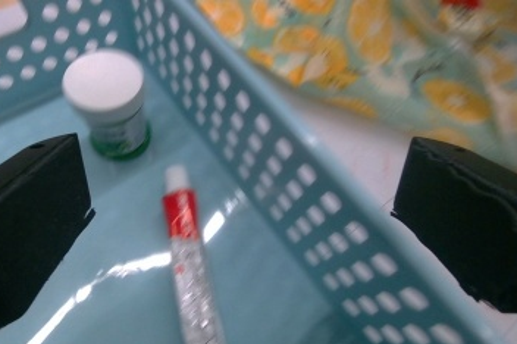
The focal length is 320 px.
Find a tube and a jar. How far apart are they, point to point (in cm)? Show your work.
Tube: at (191, 271), depth ≈ 15.8 cm
Jar: at (107, 100), depth ≈ 15.7 cm
Offset across the image ≈ 9.4 cm
Depth offset = 15.8 - 15.7 = 0.1 cm
Straight-line distance = √(offset across the image² + depth offset²) = √(9.4² + 0.1²) = 9.4 cm
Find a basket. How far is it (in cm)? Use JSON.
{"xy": [291, 191], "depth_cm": 15.0}
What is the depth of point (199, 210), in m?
0.193
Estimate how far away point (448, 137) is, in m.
0.207
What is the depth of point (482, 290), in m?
0.064
